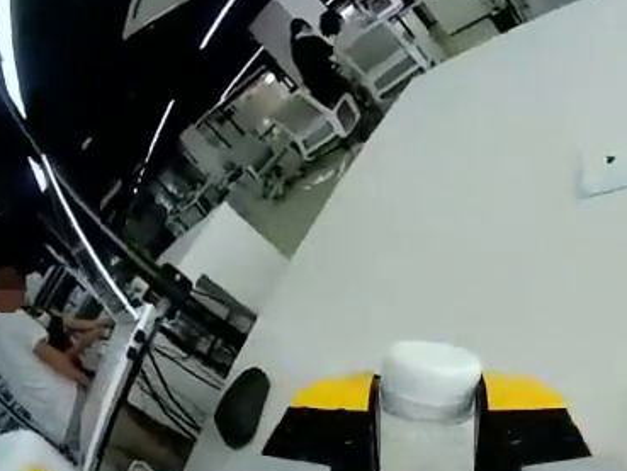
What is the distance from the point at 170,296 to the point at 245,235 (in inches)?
55.55

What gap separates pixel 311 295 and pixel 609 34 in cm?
56.7

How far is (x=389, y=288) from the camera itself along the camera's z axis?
0.348 m

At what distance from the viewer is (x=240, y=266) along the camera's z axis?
6.341 feet

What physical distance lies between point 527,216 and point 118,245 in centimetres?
58.7

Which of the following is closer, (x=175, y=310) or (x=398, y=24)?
(x=175, y=310)

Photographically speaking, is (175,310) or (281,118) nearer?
(175,310)

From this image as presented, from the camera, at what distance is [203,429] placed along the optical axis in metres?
0.449

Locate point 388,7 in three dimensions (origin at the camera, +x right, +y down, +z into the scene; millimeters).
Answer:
(577, -2152, 2860)

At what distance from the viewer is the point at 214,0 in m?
3.924

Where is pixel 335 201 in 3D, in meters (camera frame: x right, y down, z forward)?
(0.039, -0.060, 0.629)

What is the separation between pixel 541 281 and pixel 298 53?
10.945 feet

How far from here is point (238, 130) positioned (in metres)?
5.149

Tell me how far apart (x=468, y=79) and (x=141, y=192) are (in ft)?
17.659

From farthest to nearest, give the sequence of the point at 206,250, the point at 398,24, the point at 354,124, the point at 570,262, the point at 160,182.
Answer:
the point at 160,182
the point at 354,124
the point at 398,24
the point at 206,250
the point at 570,262

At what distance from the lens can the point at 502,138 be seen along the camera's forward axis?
0.368 meters

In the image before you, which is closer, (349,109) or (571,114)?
(571,114)

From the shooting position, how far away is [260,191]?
487.8 cm

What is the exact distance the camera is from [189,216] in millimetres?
5272

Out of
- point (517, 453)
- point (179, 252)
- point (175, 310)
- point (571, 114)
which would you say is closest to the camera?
point (517, 453)

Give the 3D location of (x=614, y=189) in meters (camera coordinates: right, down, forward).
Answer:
(0.224, -0.033, 0.199)

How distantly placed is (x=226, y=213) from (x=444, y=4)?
418.6 cm

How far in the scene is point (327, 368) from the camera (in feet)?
1.111
